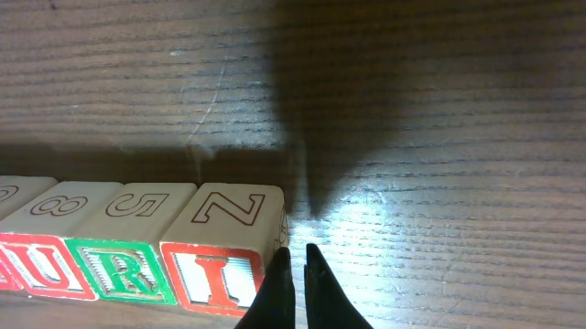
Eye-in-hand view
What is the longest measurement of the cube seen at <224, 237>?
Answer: It comes to about 4.4 cm.
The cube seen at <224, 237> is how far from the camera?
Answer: Around 8.0 cm.
